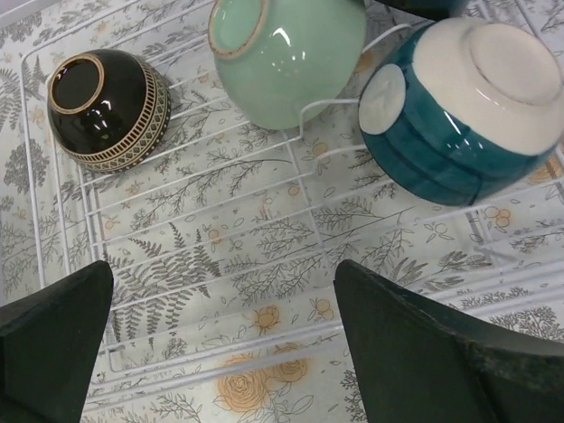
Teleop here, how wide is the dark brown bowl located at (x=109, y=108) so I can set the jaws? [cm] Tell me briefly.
Just about 10.0 cm.
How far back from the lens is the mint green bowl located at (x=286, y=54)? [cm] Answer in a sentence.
It's 25.4 cm away.
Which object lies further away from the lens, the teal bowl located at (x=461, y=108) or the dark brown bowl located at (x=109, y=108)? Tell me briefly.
The dark brown bowl, I'd say.
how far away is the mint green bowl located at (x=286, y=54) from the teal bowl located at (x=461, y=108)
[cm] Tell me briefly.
Estimated: 11.1 cm.
